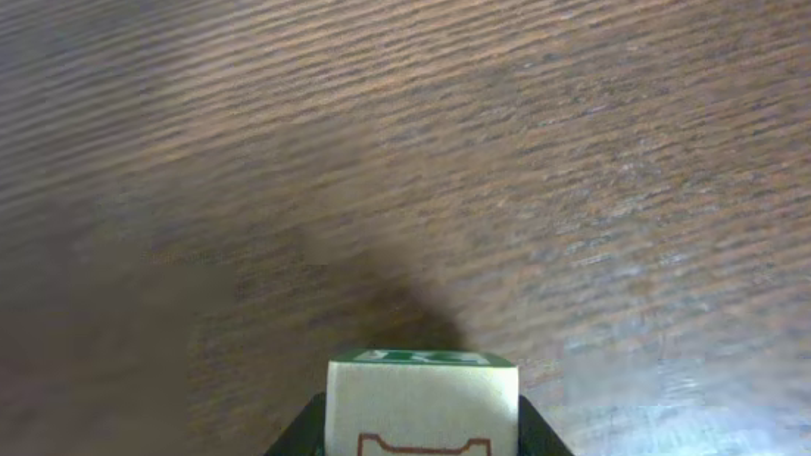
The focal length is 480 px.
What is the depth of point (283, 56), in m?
0.117
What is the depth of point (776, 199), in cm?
11.4
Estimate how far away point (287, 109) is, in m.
0.116
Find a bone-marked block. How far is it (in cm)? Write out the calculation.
Position in the image: (420, 424)
Edges: (326, 430), (515, 430)
Apparent size = 515 − 326 = 189 px
Real size ≈ 2.9 cm
Distance from the camera = focal length × real size / apparent size = 480 × 2.9 / 189 = 7.4 cm
